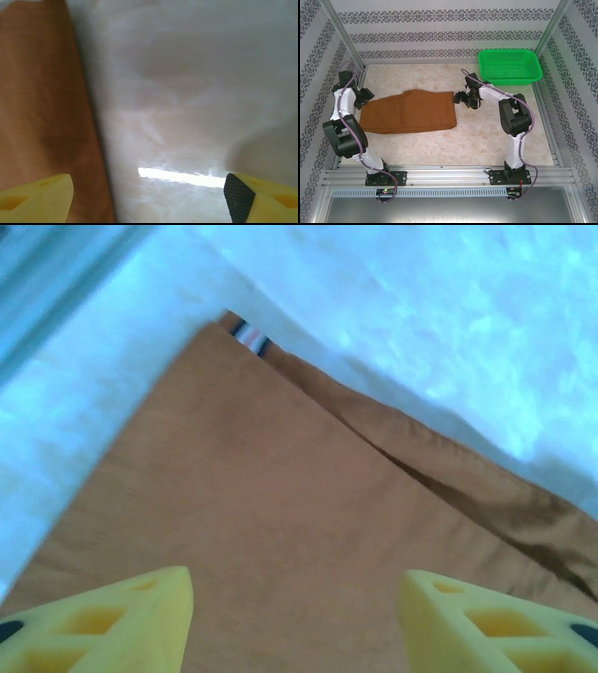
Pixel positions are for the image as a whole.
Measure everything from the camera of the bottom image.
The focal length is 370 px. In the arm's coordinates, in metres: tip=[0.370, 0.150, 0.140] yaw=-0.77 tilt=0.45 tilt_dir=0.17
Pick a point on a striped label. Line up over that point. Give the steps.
Striped label: pixel (251, 336)
Going straight down, the gripper lands at: (240, 496)
Offset right in the picture ≈ 0.008 m
Offset up in the picture ≈ 0.088 m
Picture right, in the arm's axes = (cos(yaw), sin(yaw)) = (cos(-0.77), sin(-0.77)) = (0.718, -0.696)
Picture up, in the arm's axes = (-sin(yaw), cos(yaw)) = (0.696, 0.718)
Move = offset right · picture right + offset up · picture up = 0.008 · (0.718, -0.696) + 0.088 · (0.696, 0.718) = (0.067, 0.058) m
Goal = tip + move = (0.370, 0.150) + (0.067, 0.058) = (0.437, 0.208) m
Length of the move = √(0.067² + 0.058²) = 0.089 m
Lined up before the move (within 0.02 m)? 0.089 ≥ 0.02, so no
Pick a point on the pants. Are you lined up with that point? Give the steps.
Pants: pixel (280, 505)
Going straight down, the gripper lands at: (240, 496)
Offset right in the picture ≈ 0.021 m
Offset up in the picture ≈ -0.006 m
Picture right, in the arm's axes = (cos(yaw), sin(yaw)) = (cos(-0.77), sin(-0.77)) = (0.718, -0.696)
Picture up, in the arm's axes = (-sin(yaw), cos(yaw)) = (0.696, 0.718)
Move = offset right · picture right + offset up · picture up = 0.021 · (0.718, -0.696) + (-0.006) · (0.696, 0.718) = (0.011, -0.019) m
Goal = tip + move = (0.370, 0.150) + (0.011, -0.019) = (0.381, 0.131) m
Length of the move = √(0.011² + (-0.019)²) = 0.022 m
Lined up (within 0.02 m)? 0.022 ≥ 0.02, so no
